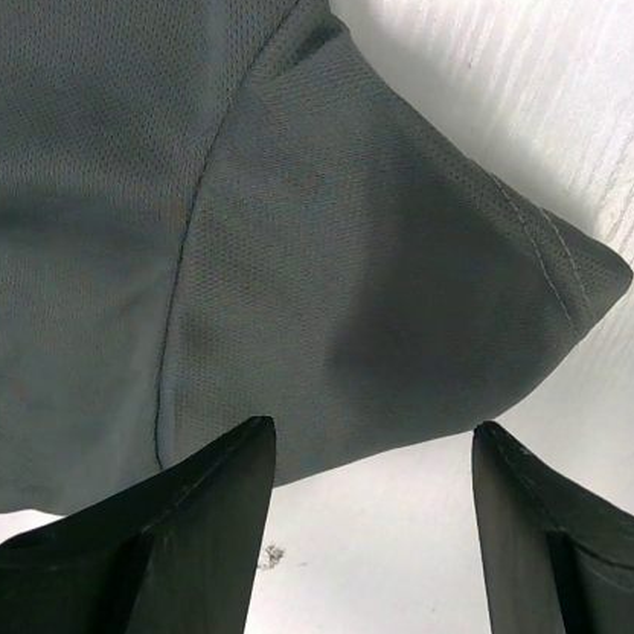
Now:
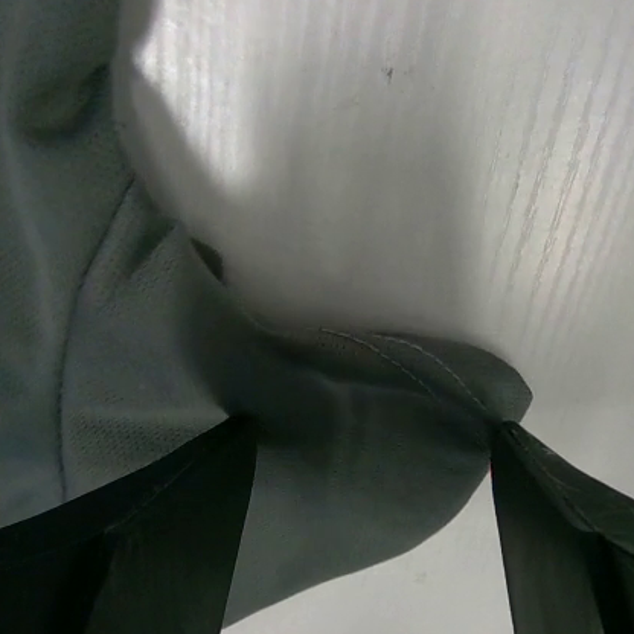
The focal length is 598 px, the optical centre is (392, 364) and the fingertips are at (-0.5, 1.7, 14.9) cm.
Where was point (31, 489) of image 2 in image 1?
[144, 288]
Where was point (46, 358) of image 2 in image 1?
[200, 137]
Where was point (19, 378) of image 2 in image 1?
[169, 156]
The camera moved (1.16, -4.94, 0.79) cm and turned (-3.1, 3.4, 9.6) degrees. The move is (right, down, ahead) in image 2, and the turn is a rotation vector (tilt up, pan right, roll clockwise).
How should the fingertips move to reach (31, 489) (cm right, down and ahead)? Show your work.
Match in image 1: (144, 288)
Lens distortion: small
With the camera's turn undone = (144, 288) rotated by (3.1, -3.4, -9.6) degrees = (87, 300)
Disparity in y = 300 − 489 = -189 px
Pixels from centre = 300 − 364 = -64 px
Depth = (focal length × move down − pixels from centre × move ahead) ÷ disparity = (598 × (-4.94) − (-64) × 0.79) ÷ (-189) = (-2954.12 − (-50.56)) ÷ (-189) = -2903.56 ÷ (-189) = 15.4 cm
Right of the camera ≈ -9.5 cm
Down from the camera ≈ 3.2 cm
From the fingertips = (right, down, depth) − fingertips = (-9.5, 3.2, 15.4) − (-0.5, 1.7, 14.9) = (-9.0, 1.5, 0.5) cm
If I closed now, would that point be between the fingertips? no
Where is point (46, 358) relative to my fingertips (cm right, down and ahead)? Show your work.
Match in image 1: (200, 137)
Lens distortion: small
With the camera's turn undone = (200, 137) rotated by (3.1, -3.4, -9.6) degrees = (116, 134)
Disparity in y = 134 − 358 = -224 px
Pixels from centre = 134 − 364 = -230 px
Depth = (focal length × move down − pixels from centre × move ahead) ÷ disparity = (598 × (-4.94) − (-230) × 0.79) ÷ (-224) = (-2954.12 − (-181.7)) ÷ (-224) = -2772.42 ÷ (-224) = 12.4 cm
Right of the camera = (x − centre x) × depth ÷ focal length = (46 − 392) × 12.4 ÷ 598 = -7.2 cm
Down from the camera = (y − centre y) × depth ÷ focal length = (358 − 364) × 12.4 ÷ 598 = -0.1 cm
From the fingertips = (right, down, depth) − fingertips = (-7.2, -0.1, 12.4) − (-0.5, 1.7, 14.9) = (-6.7, -1.8, -2.5) cm
If I closed now, would that point be between the fingertips? no
